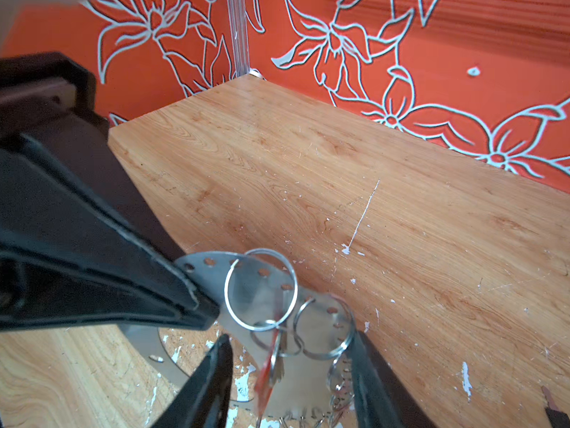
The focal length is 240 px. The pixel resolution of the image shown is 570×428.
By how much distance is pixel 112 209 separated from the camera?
8.0cm

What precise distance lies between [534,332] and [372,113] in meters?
0.509

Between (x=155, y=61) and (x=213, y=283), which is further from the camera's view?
(x=155, y=61)

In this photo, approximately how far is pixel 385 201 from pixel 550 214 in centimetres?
27.9

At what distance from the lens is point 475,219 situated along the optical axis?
38.1 cm

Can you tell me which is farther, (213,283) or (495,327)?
(495,327)

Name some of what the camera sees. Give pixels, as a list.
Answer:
- key ring [227,291]

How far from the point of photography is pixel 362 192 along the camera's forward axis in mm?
420

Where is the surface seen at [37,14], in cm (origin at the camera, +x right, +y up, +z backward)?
(-43.8, 32.9, -43.1)

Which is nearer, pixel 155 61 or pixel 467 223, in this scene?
pixel 467 223

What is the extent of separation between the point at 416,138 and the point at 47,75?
0.605 m

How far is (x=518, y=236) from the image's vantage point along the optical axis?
1.184ft

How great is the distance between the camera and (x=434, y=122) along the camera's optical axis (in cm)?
53.2

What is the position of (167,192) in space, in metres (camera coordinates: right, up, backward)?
(-0.201, 0.035, -0.416)

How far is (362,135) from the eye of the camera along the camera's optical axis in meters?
0.544

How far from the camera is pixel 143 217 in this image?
0.087m

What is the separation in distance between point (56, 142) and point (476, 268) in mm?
425

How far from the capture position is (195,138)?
52.6cm
